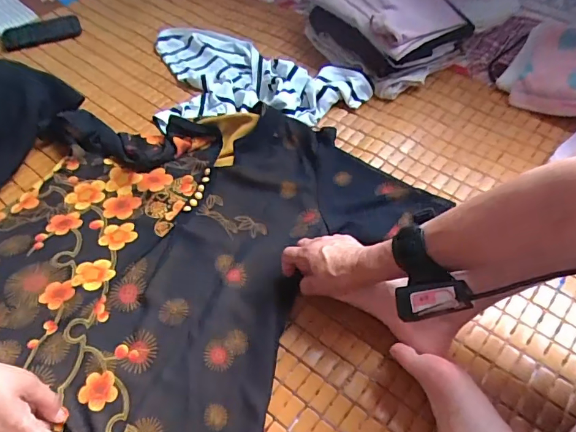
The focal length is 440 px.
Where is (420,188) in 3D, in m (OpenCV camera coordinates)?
(0.211, -0.044, 0.700)

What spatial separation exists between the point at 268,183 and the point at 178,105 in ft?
0.933

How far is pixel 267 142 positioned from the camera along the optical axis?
0.758 metres

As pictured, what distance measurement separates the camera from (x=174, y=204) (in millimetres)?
701

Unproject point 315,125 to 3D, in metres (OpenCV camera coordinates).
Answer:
(0.050, -0.164, 0.801)

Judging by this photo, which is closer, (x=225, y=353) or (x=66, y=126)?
(x=225, y=353)

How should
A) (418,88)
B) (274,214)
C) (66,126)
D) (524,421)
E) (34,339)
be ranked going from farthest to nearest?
1. (418,88)
2. (66,126)
3. (274,214)
4. (34,339)
5. (524,421)

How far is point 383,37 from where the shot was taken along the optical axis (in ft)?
2.557

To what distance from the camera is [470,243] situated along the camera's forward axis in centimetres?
39.0

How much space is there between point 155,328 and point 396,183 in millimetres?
421

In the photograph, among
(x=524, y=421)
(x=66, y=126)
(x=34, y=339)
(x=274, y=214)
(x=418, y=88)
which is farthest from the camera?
(x=418, y=88)

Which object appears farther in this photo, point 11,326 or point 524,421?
point 11,326

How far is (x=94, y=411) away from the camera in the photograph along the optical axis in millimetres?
506

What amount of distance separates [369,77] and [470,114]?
20.0 centimetres

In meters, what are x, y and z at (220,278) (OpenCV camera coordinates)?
(-0.093, 0.086, 0.612)

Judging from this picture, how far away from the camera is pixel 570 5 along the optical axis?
84.1 cm

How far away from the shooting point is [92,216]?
0.696m

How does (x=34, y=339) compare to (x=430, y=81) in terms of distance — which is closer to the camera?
(x=34, y=339)

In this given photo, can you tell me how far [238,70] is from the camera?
0.902m

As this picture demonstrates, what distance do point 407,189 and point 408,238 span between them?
26.5 centimetres

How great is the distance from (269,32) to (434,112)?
1.412ft

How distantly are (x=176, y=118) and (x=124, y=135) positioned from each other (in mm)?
100

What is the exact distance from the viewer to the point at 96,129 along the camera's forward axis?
30.14 inches
